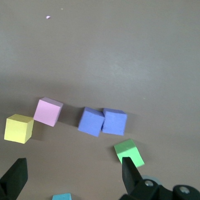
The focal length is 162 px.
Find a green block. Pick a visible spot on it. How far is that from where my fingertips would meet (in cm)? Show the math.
Where the fingertips would meet: at (75, 159), depth ≈ 16.4 cm
Green block: at (129, 151), depth ≈ 45.2 cm
Ahead = object depth − fingertip depth = 45.2 − 16.4 = 28.8 cm
Right of the fingertips ≈ 13.4 cm
Down from the fingertips ≈ 8.4 cm
Straight-line distance = √(ahead² + right² + down²) = √(28.8² + 13.4² + 8.4²) = 32.9 cm
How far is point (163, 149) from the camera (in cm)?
51.0
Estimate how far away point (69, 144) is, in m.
0.515
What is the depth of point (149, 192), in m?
0.094
